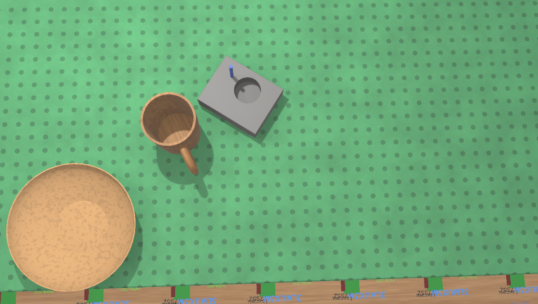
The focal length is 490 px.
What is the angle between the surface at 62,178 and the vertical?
Roughly 50°.

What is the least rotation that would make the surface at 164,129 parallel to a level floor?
Roughly 0°.

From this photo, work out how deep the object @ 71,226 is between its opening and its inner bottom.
Roughly 4.1 centimeters.

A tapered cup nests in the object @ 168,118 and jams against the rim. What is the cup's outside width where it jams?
Roughly 6.5 centimeters.

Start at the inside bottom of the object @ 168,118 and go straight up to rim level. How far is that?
Roughly 8.9 centimeters.

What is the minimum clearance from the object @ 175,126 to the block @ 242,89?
Roughly 1.9 centimeters.

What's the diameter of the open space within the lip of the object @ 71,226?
Roughly 16.7 centimeters.

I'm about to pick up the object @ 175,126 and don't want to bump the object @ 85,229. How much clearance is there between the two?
Roughly 7.1 centimeters.

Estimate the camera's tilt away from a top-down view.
Roughly 9°.

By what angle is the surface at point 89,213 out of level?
Roughly 0°.

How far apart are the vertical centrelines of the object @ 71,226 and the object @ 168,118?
Roughly 19.0 centimeters.

